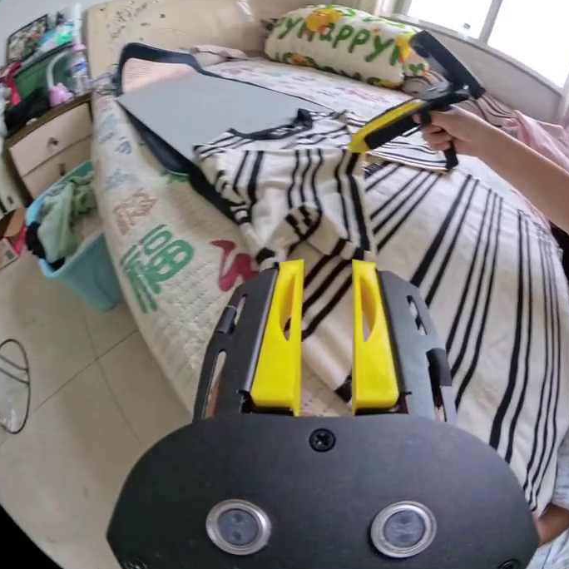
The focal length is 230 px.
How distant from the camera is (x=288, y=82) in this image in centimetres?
78.5

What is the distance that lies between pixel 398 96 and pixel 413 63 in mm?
326

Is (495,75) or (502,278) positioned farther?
(495,75)

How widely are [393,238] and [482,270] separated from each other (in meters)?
0.141

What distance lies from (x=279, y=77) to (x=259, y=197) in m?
1.033

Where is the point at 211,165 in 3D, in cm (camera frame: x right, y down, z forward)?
(-11.0, -16.5, 30.0)

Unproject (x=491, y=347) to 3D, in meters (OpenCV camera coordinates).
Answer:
(0.222, 0.079, 0.187)

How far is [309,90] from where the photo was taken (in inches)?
28.01

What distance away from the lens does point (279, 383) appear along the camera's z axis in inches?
2.76

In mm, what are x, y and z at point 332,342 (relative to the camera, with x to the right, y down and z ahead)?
(43, 55, 212)

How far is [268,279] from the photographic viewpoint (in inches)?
4.20

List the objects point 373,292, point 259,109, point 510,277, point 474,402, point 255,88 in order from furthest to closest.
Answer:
point 255,88
point 259,109
point 510,277
point 474,402
point 373,292

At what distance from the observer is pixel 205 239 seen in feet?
0.914

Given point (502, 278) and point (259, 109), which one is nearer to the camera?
point (502, 278)

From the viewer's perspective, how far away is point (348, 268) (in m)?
0.246

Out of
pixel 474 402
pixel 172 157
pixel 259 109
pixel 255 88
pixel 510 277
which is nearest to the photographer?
pixel 474 402

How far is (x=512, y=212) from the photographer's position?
0.322m

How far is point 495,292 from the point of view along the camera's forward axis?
8.79 inches

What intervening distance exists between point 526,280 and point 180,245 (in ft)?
1.641

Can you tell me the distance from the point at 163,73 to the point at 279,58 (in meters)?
0.820

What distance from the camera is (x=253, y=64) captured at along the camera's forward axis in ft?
3.398

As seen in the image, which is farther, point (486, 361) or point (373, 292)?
point (486, 361)

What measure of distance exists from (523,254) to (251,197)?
0.454 metres
